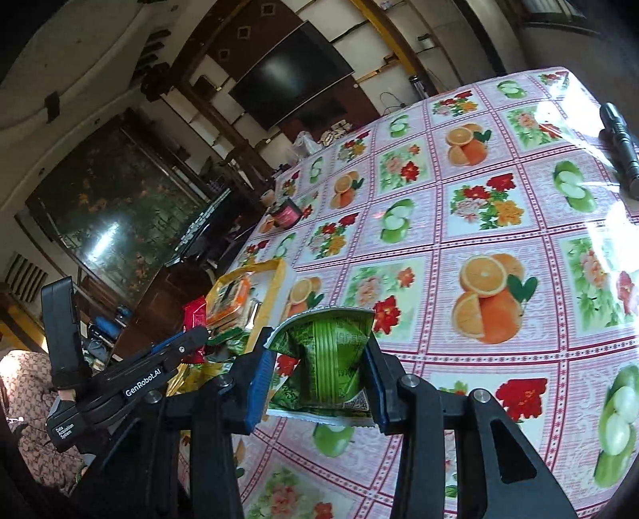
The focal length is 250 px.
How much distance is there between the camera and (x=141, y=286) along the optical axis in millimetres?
2432

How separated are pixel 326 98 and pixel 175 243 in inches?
97.74

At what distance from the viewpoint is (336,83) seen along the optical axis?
5.905ft

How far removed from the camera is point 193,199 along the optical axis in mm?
3064

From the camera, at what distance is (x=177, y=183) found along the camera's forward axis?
2890 mm

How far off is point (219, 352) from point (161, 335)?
275.6 cm

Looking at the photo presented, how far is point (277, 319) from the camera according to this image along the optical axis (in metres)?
0.33

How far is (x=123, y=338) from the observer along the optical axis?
2.05 m

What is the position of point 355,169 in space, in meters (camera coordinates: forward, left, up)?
(0.442, -0.074, 0.192)

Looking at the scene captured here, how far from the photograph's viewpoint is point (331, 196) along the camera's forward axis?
1.548 ft

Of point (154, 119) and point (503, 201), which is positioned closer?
point (503, 201)

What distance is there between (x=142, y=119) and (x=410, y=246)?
160.79 inches

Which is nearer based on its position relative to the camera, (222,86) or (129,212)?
(222,86)

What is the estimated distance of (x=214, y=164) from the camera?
3.09m

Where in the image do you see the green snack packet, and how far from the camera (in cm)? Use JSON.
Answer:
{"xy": [327, 351], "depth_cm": 9.7}

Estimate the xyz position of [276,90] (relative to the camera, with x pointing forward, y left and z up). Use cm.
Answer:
(194.2, 39.8, 177.3)

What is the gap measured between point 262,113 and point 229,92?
18.94 inches

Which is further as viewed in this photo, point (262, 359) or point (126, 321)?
point (126, 321)
